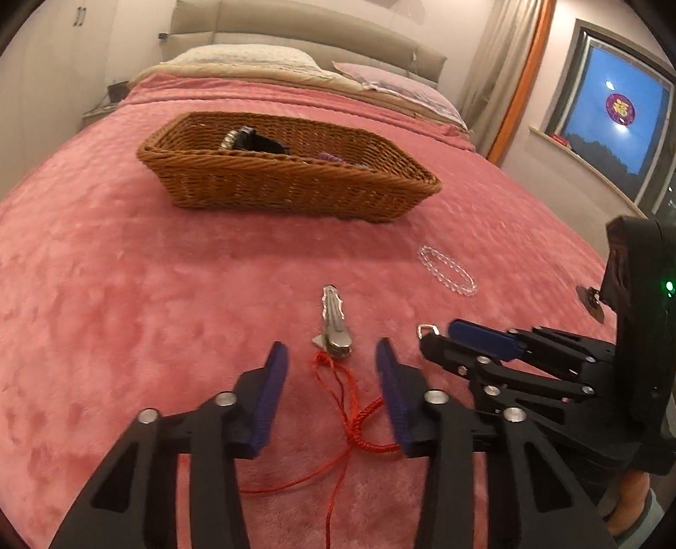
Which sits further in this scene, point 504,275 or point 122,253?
point 504,275

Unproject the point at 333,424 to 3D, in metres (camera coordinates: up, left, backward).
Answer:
(-0.075, 0.002, -0.119)

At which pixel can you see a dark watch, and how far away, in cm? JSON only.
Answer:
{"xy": [251, 141], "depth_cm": 24.1}

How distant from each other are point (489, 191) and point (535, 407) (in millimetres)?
661

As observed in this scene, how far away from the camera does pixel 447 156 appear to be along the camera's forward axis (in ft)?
2.497

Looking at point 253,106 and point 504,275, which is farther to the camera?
point 253,106

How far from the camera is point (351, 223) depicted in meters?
0.260

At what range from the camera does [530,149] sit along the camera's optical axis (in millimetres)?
1471

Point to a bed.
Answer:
[94,298]

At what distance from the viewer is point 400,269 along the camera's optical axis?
227 mm

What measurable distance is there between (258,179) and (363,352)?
0.502 feet

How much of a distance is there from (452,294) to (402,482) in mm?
164

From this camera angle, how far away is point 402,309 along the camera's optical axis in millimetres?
193

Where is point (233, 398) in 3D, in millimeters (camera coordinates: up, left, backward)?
(-37, 31, -70)

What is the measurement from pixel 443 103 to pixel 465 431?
1659mm

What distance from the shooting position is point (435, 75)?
1525 mm

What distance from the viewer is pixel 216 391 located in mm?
114

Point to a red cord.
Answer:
[356,411]

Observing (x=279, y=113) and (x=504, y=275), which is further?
(x=279, y=113)

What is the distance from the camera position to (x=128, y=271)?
0.146m
